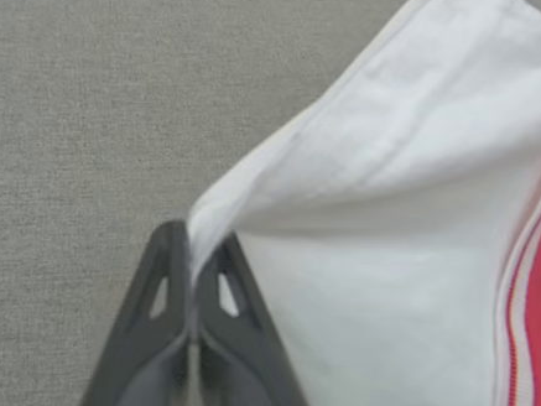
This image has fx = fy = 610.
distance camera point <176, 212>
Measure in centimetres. about 28.5 cm
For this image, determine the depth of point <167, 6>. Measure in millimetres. about 390 mm
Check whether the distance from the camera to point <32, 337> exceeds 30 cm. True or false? false
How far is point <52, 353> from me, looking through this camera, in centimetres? about 23.5 cm
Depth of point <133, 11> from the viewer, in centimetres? about 37.9 cm
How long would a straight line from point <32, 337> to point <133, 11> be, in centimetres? about 22.9 cm
